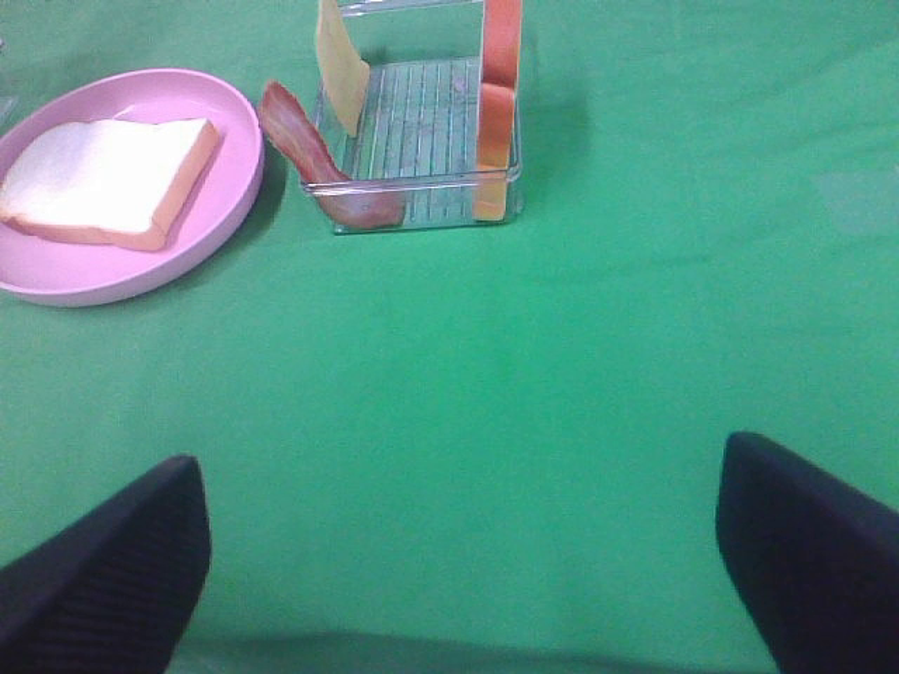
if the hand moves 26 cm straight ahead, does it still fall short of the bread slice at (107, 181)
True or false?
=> true
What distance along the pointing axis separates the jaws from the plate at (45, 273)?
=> Estimated 32.8 cm.
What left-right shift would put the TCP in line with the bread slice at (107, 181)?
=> 20.8 cm left, more or less.
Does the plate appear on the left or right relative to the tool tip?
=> Confirmed: left.
